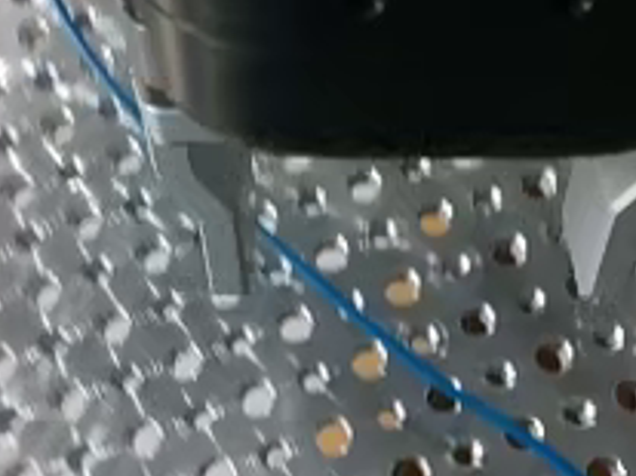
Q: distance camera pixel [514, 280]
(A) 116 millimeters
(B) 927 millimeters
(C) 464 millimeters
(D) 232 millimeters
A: D
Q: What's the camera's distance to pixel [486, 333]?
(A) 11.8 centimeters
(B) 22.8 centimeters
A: B
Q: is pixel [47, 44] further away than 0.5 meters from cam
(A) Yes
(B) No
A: B
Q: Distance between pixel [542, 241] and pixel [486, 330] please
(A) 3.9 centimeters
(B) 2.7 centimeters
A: B
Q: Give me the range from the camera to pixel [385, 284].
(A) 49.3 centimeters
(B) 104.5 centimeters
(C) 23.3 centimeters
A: C
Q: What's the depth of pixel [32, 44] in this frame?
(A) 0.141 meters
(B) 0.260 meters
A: B
